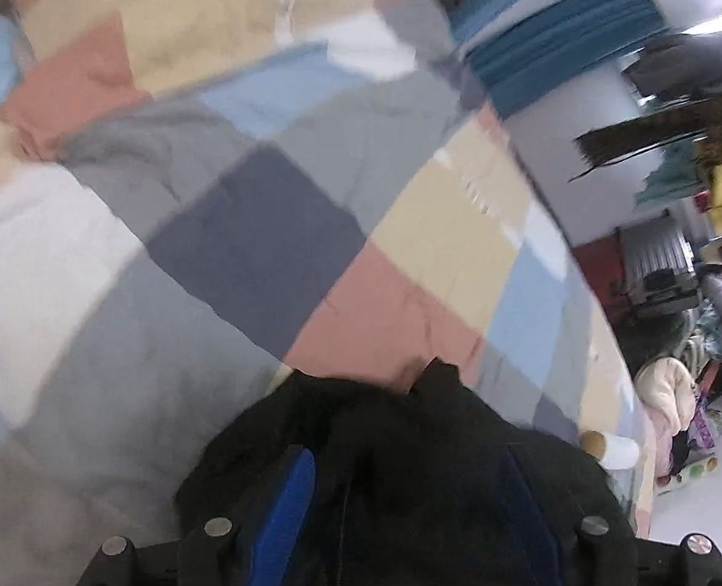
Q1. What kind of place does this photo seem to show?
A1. It seems to show a lived-in bedroom with belongings around the bed.

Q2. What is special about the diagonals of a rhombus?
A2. They cross at right angles and cut each other in half.

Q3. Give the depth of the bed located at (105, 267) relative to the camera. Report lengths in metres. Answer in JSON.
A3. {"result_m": 0.245}

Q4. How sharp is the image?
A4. Somewhat soft and blurry

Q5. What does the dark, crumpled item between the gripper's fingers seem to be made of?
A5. Soft black fabric

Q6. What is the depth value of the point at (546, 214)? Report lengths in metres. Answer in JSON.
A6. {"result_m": 0.799}

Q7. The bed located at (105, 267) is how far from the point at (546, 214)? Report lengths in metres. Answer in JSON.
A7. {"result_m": 0.850}

